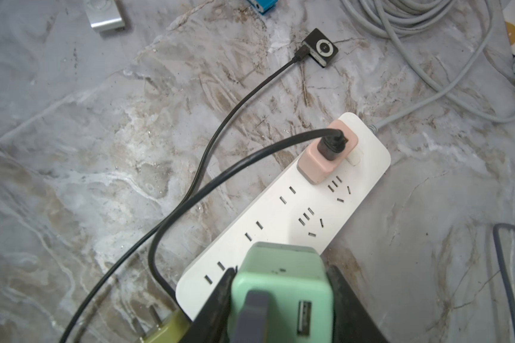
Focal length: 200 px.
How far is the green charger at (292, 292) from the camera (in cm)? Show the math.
Actual size ≈ 3.8 cm
Edge pixels: (231, 292), (332, 292)
Size in the image = 332 − 231 = 101 px
Depth = focal length × actual size / size in the image = 200 × 3.8 / 101 = 7.5 cm
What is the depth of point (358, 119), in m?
0.217
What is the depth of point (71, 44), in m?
0.201
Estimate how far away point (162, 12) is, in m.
0.228
